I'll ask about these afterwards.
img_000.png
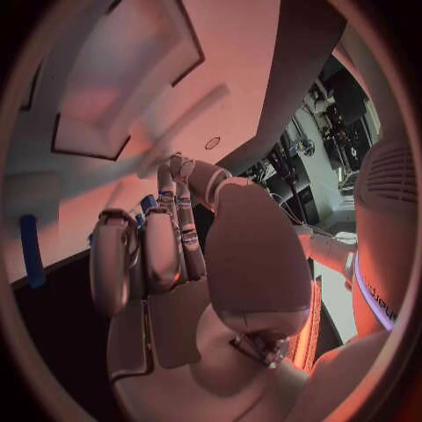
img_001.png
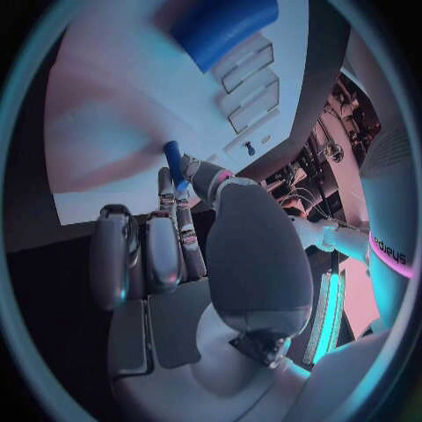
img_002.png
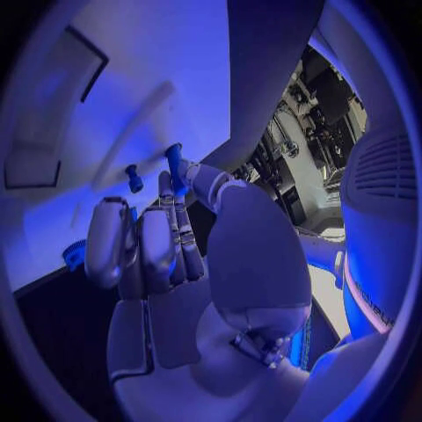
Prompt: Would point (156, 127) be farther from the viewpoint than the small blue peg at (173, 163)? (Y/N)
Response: N

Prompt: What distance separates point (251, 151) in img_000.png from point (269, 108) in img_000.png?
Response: about 19.2 cm

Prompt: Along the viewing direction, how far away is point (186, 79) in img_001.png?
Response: about 7.5 cm

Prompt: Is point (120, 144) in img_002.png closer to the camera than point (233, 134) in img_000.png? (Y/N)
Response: Y

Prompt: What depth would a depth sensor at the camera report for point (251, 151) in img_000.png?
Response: about 33.0 cm

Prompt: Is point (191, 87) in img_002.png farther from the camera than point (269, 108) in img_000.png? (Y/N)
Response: N

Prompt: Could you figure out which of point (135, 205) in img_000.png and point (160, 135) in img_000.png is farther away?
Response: point (135, 205) in img_000.png

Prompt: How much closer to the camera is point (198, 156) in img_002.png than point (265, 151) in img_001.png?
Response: 8.3 cm

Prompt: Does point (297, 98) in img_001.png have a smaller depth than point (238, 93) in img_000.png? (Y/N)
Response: N

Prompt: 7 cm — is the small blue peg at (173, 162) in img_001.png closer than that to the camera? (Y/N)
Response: N

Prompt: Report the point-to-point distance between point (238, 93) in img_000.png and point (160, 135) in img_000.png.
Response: about 8.0 cm

